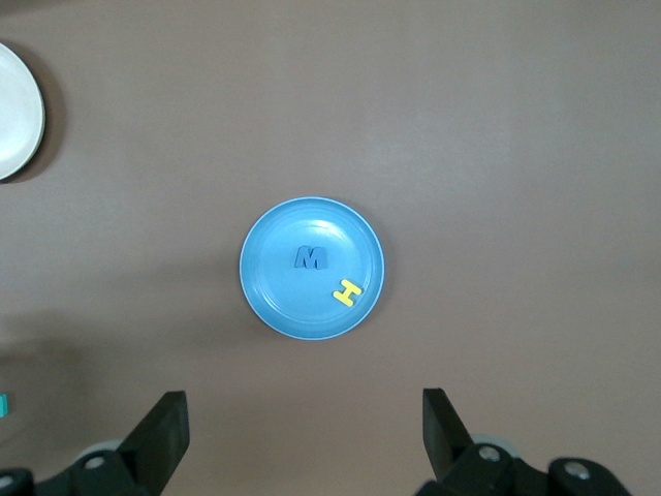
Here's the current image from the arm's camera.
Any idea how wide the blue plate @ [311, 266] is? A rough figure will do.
about 0.20 m

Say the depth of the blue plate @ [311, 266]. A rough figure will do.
about 0.56 m

